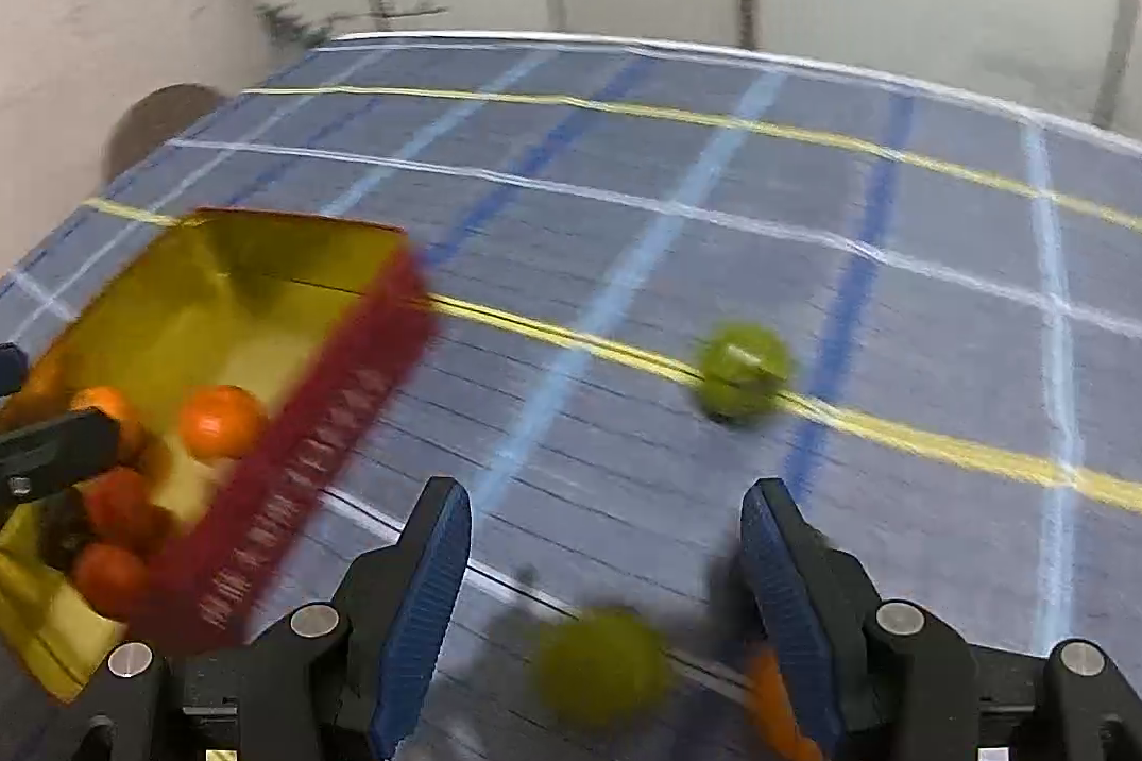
Operator: 0.063m of clearance, enough for the green tomato seen at x=746, y=362? (Y/N)
Robot: Y
Operator: In three-dimensional space, how far apart are the green tomato seen at x=746, y=362 and the small orange seen at x=132, y=439? Round it. Answer in a sentence.
Robot: I'd say 0.28m.
